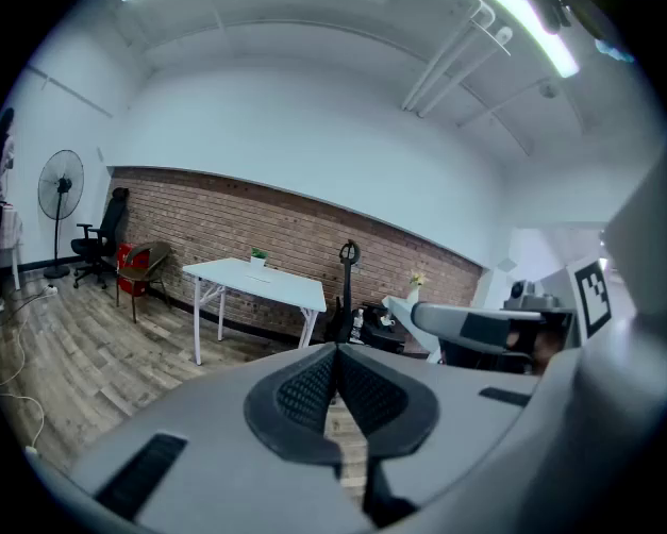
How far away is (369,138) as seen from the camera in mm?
1267

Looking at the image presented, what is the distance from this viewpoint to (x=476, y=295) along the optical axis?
6.024ft

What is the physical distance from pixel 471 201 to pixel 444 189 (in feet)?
1.617

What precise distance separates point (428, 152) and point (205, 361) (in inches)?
111.52

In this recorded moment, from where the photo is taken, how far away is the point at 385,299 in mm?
1562

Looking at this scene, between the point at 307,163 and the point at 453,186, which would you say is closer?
the point at 307,163

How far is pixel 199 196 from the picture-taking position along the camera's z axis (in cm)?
124.7

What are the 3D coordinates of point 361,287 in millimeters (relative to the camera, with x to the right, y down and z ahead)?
(276, 209, 1588)

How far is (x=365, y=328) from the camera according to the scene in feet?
3.743

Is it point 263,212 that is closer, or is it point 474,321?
point 474,321

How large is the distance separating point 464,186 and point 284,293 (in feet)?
7.278

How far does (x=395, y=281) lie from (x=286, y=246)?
1.151 metres

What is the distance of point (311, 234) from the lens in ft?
4.765

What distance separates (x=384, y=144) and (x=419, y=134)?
1.653 feet

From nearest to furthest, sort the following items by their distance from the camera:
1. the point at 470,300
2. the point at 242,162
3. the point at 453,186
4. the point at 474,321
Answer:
the point at 474,321 → the point at 242,162 → the point at 453,186 → the point at 470,300

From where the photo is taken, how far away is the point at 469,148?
1413 mm

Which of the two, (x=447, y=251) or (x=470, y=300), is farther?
(x=470, y=300)

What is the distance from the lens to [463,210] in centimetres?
151.2

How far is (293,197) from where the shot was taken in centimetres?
138.1

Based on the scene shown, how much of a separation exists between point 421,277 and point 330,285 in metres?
0.878

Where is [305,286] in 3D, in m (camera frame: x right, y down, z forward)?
(-0.190, 0.135, 1.089)

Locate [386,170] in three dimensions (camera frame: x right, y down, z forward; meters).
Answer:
(0.497, -0.906, 1.333)

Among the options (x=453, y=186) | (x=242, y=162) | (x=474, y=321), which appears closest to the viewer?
(x=474, y=321)
